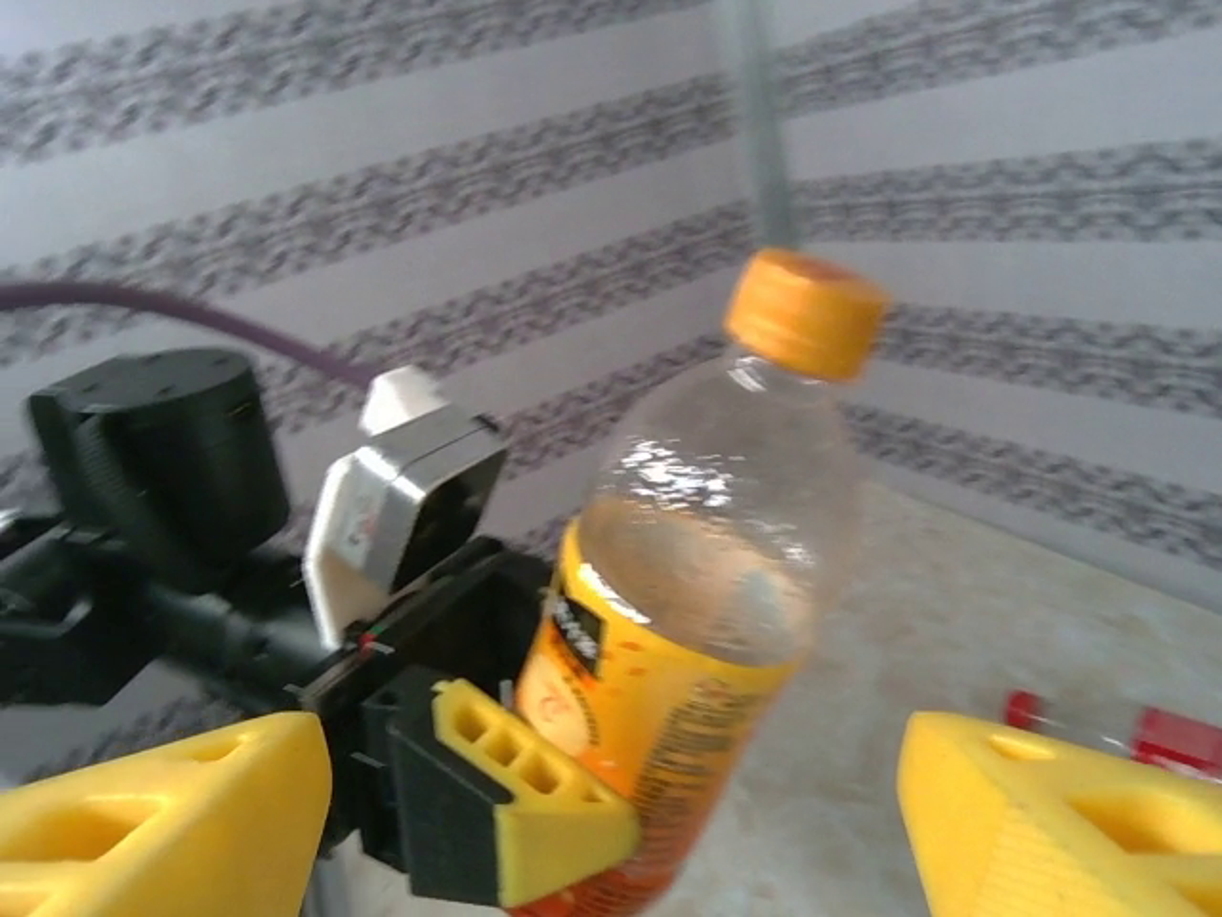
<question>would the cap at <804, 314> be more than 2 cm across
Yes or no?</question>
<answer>Yes.</answer>
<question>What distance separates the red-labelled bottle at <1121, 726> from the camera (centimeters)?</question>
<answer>48.1 cm.</answer>
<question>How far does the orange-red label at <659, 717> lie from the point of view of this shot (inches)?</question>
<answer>7.1 in.</answer>
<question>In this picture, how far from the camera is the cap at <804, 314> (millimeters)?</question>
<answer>154 mm.</answer>
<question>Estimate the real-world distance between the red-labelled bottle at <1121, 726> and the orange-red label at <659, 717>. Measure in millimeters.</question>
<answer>451 mm.</answer>
